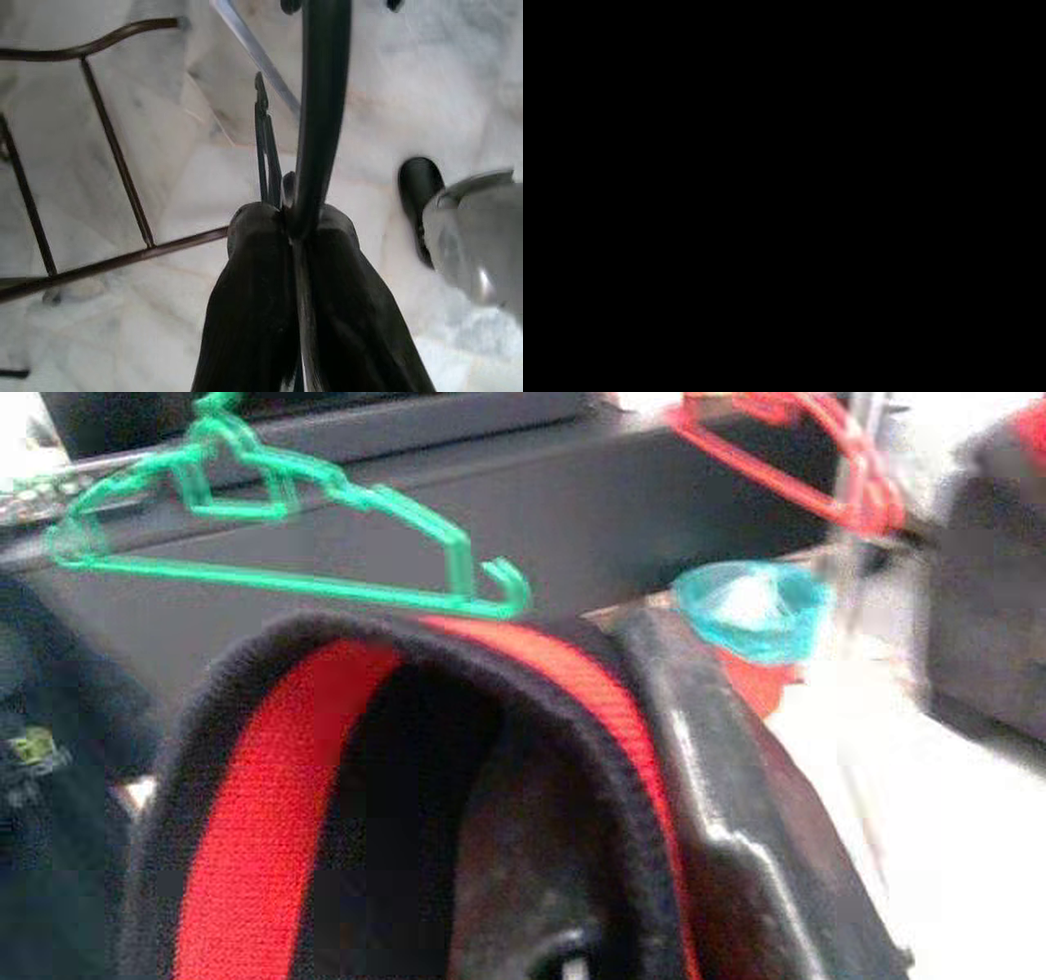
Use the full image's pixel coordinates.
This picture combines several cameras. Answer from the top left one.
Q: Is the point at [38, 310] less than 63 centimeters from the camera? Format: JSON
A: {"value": false}
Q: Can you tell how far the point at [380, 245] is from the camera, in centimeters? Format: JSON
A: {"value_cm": 60.1}
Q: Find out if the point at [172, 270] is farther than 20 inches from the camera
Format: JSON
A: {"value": true}
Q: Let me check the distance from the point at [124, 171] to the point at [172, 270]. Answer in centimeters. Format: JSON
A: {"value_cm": 24.1}
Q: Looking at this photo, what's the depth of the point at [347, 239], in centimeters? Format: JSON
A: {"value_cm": 7.0}
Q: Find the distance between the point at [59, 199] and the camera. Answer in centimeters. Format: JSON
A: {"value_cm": 86.2}
